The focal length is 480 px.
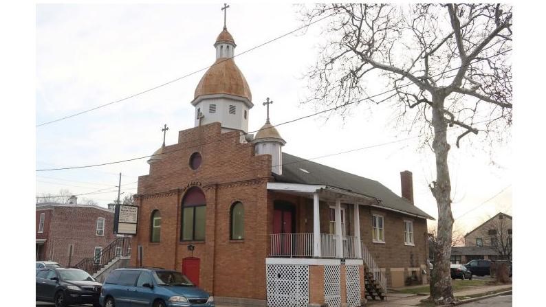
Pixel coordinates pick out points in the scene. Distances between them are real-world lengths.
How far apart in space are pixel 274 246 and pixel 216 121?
7388 mm

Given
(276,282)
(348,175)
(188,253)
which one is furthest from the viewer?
(348,175)

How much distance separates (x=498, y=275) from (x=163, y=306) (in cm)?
2483

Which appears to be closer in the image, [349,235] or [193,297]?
[193,297]

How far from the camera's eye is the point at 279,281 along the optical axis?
1812 centimetres

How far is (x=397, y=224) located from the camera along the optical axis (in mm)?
30188

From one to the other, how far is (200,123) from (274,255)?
781 centimetres

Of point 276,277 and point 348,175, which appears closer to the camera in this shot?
point 276,277

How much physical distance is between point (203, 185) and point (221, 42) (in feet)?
26.5

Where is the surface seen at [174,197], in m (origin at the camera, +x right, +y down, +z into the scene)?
(-4.72, 2.10, 22.78)

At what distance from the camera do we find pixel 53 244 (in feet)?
145

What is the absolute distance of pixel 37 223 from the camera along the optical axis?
46.2 meters

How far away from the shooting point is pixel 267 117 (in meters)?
20.9

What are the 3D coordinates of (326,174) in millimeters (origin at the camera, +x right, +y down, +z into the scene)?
(3191, 1260, 28172)

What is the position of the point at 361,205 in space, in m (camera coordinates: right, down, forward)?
(4.78, 2.83, 25.80)

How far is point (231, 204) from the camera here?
20.3m

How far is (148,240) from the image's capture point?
77.6 ft

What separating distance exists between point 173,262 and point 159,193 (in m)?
3.61

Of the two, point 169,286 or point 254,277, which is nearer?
point 169,286

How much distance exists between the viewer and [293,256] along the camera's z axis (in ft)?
61.1

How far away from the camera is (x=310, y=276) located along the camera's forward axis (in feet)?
57.4

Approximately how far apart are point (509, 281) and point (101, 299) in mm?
26672

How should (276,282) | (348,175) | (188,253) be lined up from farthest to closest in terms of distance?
(348,175) > (188,253) > (276,282)
